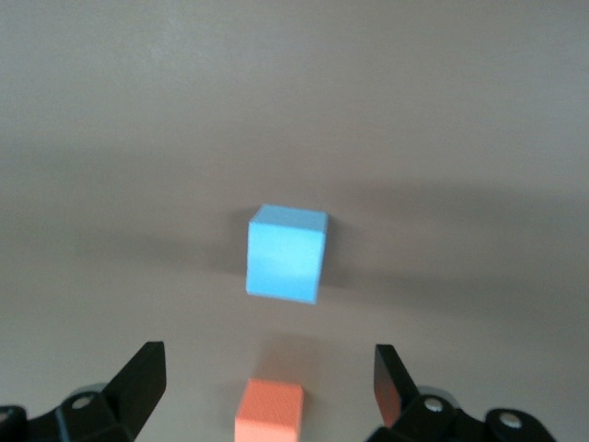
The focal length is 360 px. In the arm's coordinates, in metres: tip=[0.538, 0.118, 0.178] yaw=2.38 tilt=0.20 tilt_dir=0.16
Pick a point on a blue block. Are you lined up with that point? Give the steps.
Blue block: at (287, 235)
Going straight down, the gripper lands at: (300, 254)
Offset right in the image ≈ -0.010 m
Offset up in the image ≈ 0.016 m
Image right, in the arm's axes = (cos(yaw), sin(yaw)) = (cos(2.38), sin(2.38)) = (-0.724, 0.690)
Image up, in the arm's axes = (-sin(yaw), cos(yaw)) = (-0.690, -0.724)
Move = offset right × image right + offset up × image up = -0.010 × (-0.724, 0.690) + 0.016 × (-0.690, -0.724) = (-0.004, -0.018) m
New position = tip + move = (0.538, 0.118) + (-0.004, -0.018) = (0.534, 0.100) m
Distance to move = √((-0.004)² + (-0.018)²) = 0.018 m
Lined up (within 0.02 m)? 0.018 < 0.02, so yes
